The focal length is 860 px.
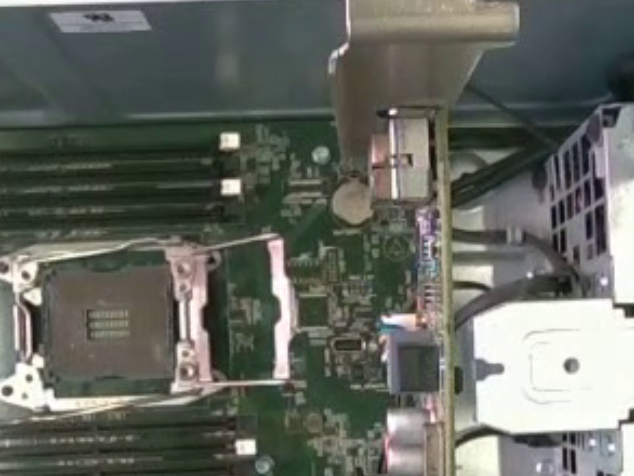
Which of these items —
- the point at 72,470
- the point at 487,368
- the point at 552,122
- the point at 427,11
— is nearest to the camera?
the point at 427,11

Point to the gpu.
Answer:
(431, 323)

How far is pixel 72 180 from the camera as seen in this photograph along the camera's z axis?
401 millimetres

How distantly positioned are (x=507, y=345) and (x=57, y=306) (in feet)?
0.673

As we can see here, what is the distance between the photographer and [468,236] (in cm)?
41.0

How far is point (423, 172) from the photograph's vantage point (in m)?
0.145

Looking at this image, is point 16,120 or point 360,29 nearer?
point 360,29

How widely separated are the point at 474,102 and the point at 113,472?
0.763ft

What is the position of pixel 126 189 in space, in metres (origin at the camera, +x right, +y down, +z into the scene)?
(-0.086, -0.021, 0.400)

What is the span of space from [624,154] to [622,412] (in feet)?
0.316

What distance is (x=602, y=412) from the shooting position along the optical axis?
30.3 cm

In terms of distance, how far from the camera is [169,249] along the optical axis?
39.4cm

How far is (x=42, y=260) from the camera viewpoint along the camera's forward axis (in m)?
0.394

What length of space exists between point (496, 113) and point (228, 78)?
0.130 m

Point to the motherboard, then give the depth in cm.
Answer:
(115, 368), 38.6 cm

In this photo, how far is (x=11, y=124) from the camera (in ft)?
1.327

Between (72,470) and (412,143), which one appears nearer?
(412,143)

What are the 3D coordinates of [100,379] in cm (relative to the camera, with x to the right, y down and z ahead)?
(-9.8, 6.4, 38.7)

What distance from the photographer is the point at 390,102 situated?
0.480 feet
